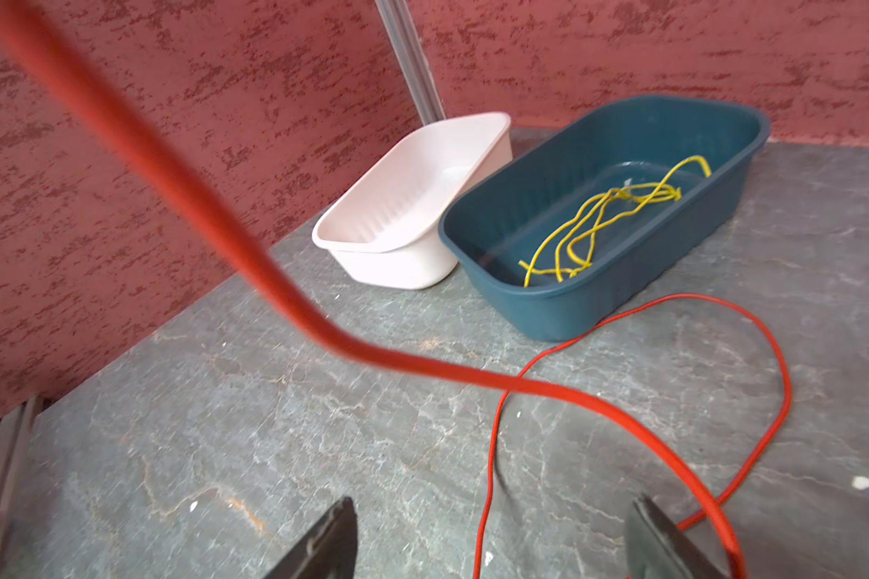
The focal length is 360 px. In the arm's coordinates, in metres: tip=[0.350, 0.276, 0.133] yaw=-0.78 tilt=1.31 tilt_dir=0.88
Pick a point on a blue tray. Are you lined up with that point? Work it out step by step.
Blue tray: pixel (561, 318)
Going straight down, the gripper lands at: (481, 519)
Gap right in the image ≈ 0.032 m
Gap up in the image ≈ 0.138 m
Image right, in the arm's axes = (cos(yaw), sin(yaw)) = (cos(-0.78), sin(-0.78)) = (0.711, -0.703)
Image up, in the arm's axes = (-sin(yaw), cos(yaw)) = (0.703, 0.711)
Move = gap right * image right + gap up * image up = 0.032 * (0.711, -0.703) + 0.138 * (0.703, 0.711) = (0.120, 0.076) m
Target = tip + move = (0.350, 0.276) + (0.120, 0.076) = (0.470, 0.352) m
Distance to move = sqrt(0.120^2 + 0.076^2) = 0.142 m
Lined up (within 0.02 m)? 0.142 >= 0.02, so no
